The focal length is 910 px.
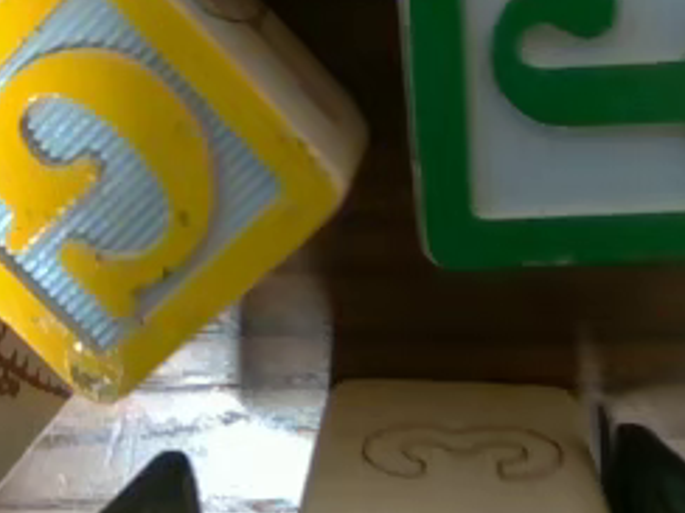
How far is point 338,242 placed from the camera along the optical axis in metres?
0.105

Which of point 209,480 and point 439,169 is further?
point 209,480

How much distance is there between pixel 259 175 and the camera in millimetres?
72

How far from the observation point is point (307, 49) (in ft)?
0.325

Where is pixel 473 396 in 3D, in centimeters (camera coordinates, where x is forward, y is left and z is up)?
(10.5, -1.5, -1.6)

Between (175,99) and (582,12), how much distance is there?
3.2cm

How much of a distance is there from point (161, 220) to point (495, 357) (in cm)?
4.9

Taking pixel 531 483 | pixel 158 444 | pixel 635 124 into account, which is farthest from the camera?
pixel 158 444

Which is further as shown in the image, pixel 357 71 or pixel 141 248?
pixel 357 71

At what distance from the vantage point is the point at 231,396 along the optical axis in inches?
4.44

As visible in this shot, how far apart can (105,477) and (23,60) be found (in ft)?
0.209

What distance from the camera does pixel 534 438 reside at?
97mm

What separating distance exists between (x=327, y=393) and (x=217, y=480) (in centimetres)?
1.8

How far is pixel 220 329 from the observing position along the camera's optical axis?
0.110 m

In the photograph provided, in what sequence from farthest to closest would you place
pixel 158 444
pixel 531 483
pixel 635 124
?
pixel 158 444 > pixel 531 483 > pixel 635 124

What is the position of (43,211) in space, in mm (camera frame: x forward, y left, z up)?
(75, 24, 4)

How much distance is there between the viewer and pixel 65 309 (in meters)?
0.077

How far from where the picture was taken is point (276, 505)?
117 millimetres

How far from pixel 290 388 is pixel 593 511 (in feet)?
0.132

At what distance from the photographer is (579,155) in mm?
69

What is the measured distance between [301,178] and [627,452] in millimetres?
42

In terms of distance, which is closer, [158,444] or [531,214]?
[531,214]

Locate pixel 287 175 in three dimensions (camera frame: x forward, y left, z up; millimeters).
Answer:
(72, 4, 6)
